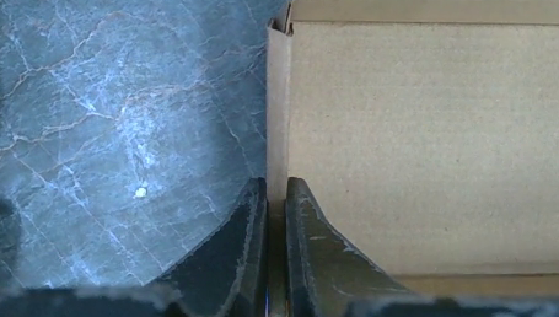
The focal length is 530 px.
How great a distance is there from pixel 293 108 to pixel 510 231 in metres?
0.088

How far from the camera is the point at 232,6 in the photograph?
16.7 cm

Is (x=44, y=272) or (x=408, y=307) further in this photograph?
(x=44, y=272)

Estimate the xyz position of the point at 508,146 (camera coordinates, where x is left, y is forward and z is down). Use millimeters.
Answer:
(-77, 178, -4)

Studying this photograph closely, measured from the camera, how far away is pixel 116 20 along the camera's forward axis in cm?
16.5

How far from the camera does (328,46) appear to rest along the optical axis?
16.6cm

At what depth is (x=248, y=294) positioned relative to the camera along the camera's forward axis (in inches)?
3.04

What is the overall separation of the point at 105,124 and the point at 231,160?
0.140 feet

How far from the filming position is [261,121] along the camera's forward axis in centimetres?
17.6

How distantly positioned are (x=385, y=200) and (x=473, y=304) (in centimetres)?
14.8

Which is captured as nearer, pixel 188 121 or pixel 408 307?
pixel 408 307

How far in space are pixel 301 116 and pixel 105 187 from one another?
6.9cm

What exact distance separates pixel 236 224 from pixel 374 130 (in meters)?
0.079

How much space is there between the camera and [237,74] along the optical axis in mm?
172

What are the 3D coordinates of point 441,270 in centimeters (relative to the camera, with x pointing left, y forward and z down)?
(-5.7, 18.8, 3.9)

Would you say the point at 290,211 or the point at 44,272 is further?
the point at 44,272

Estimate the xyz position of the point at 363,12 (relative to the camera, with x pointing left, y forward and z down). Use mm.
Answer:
(-26, 162, -45)

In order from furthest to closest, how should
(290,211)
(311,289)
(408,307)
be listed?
(290,211) > (311,289) > (408,307)

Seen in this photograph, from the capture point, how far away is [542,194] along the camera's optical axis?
0.600 ft

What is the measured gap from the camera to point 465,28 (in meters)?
0.166

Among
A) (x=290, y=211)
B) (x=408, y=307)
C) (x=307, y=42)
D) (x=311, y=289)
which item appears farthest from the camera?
(x=307, y=42)

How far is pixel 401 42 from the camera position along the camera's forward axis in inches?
6.55

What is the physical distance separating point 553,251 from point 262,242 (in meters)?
0.134
